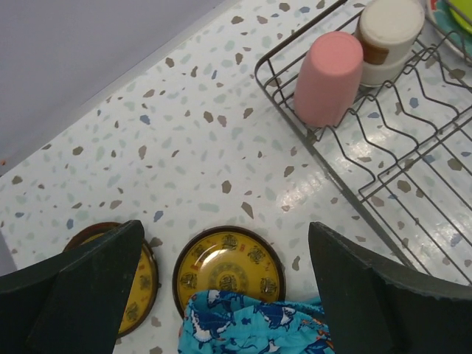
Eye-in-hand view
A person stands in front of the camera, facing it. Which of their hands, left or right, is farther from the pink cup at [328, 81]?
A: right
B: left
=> A
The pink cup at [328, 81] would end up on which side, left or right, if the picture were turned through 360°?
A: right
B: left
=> A
